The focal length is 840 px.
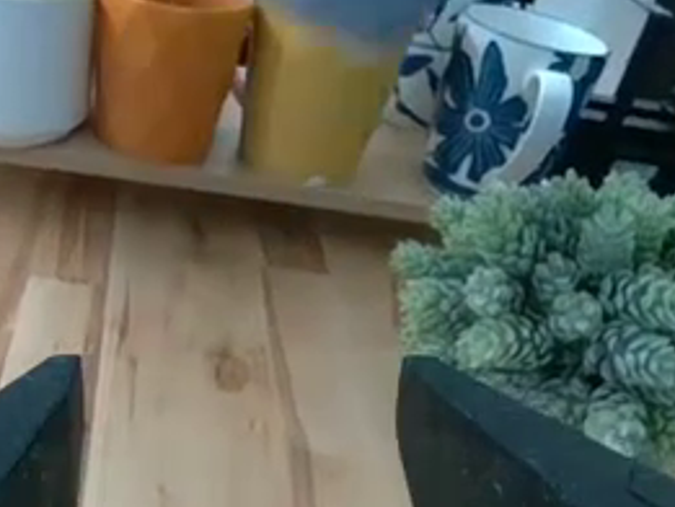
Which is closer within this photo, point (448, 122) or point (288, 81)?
point (288, 81)

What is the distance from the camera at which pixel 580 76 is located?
50.6cm

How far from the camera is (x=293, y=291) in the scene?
0.50 metres

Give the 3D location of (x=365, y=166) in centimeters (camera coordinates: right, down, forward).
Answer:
(1.6, -5.6, 55.3)

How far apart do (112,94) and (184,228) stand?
10.1 centimetres

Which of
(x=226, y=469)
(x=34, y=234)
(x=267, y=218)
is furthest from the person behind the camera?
(x=267, y=218)

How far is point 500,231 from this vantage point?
1.172 ft

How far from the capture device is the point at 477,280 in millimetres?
353

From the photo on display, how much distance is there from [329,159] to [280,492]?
0.709ft

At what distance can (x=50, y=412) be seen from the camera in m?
0.08

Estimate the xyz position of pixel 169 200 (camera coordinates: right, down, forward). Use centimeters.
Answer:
(-11.3, -3.6, 55.0)

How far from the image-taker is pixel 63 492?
0.09 m

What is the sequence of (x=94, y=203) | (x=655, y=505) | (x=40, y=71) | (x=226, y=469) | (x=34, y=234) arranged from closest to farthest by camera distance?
(x=655, y=505) < (x=226, y=469) < (x=40, y=71) < (x=34, y=234) < (x=94, y=203)

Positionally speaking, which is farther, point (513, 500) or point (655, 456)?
point (655, 456)

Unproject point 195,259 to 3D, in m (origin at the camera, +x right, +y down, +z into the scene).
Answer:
(-0.086, 0.004, 0.497)

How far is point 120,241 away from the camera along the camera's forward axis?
492mm

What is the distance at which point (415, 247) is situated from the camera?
39.0cm

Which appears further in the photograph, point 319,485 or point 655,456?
point 319,485

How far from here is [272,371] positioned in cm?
43.0

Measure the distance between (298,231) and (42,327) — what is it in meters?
0.20

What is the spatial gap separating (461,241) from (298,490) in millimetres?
127

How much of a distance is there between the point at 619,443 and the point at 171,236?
287 mm

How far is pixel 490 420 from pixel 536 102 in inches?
16.40
